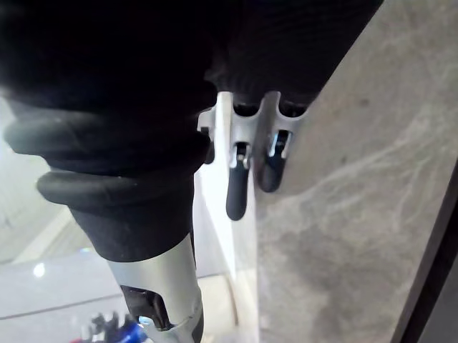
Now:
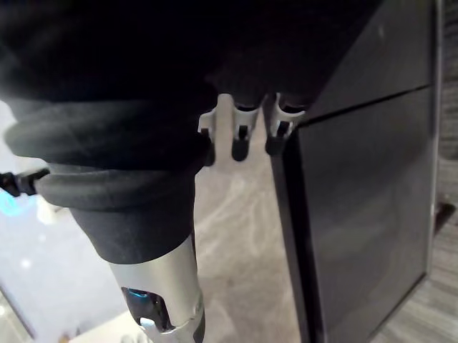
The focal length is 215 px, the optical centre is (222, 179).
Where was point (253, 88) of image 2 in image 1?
on the gripper
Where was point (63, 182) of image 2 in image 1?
on the gripper
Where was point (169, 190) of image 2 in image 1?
on the gripper
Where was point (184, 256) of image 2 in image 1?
on the gripper
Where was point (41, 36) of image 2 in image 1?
on the gripper
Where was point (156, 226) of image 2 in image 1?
on the gripper
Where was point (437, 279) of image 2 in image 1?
out of view
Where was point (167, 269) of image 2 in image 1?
on the gripper
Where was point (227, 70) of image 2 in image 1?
on the gripper
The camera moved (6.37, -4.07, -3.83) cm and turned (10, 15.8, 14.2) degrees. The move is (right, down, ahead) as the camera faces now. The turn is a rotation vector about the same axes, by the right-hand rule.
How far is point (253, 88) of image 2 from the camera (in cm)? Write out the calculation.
Same point in image 1: it moves with the camera, so can't triangulate
Estimated depth ≈ 7.4 cm
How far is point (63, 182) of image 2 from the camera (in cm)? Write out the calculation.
Same point in image 1: it moves with the camera, so can't triangulate
Estimated depth ≈ 5.5 cm
